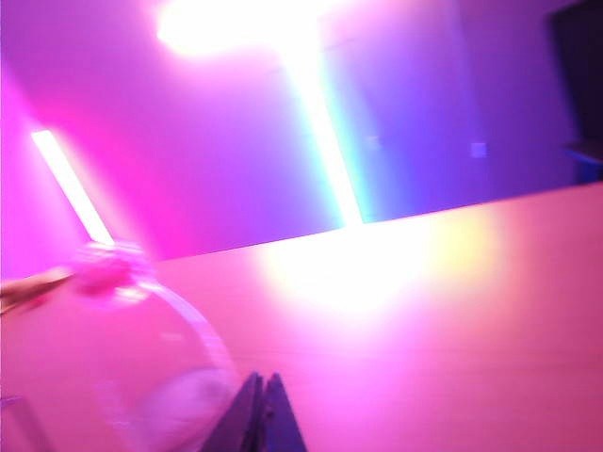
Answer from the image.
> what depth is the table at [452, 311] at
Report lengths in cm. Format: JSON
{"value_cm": 47.4}
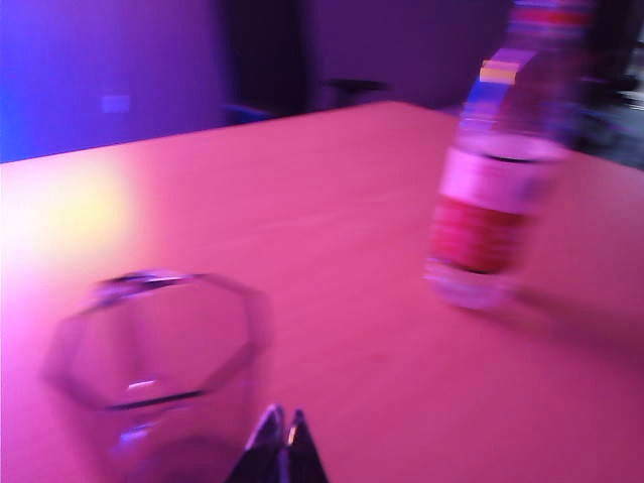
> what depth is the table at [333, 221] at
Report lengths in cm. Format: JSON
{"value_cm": 50.8}
